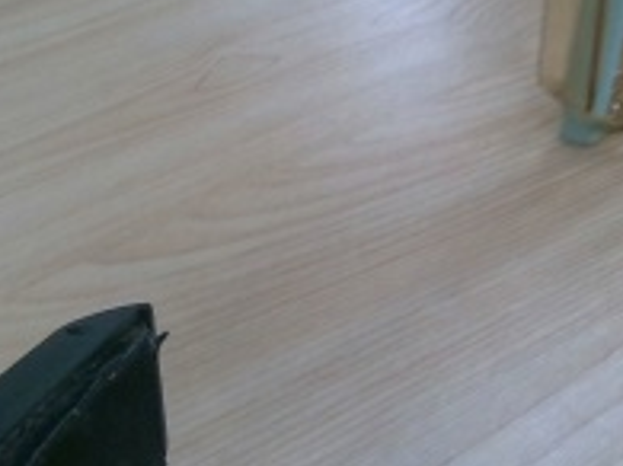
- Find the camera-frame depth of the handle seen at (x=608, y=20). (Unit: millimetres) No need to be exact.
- around 168mm
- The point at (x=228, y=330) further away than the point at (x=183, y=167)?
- no
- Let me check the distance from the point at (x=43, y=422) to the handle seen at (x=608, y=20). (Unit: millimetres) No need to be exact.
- around 157mm
